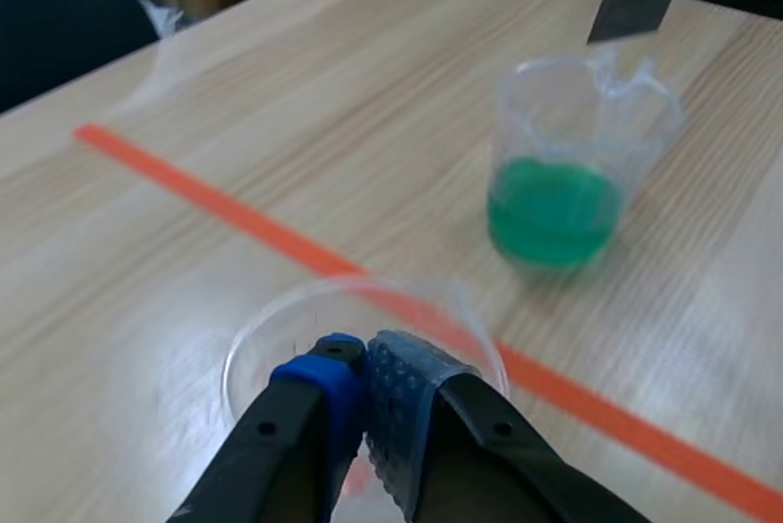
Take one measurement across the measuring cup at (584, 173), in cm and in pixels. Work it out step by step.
True size ~ 12.2 cm
Edge pixels: (574, 266), (597, 53)
Size in the image = sqrt((597 - 574)**2 + (266 - 53)**2) = 214 px
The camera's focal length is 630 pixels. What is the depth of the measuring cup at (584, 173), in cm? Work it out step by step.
Depth = focal length * true size / size in the image = 630 * 12.2 / 214 = 35.9 cm
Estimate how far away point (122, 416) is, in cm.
30.3
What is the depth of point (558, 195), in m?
0.33
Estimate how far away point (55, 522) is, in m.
0.27
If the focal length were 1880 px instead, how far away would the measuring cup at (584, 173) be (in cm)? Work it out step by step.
Depth = focal length * true size / size in the image = 1880 * 12.2 / 214 = 107.2 cm
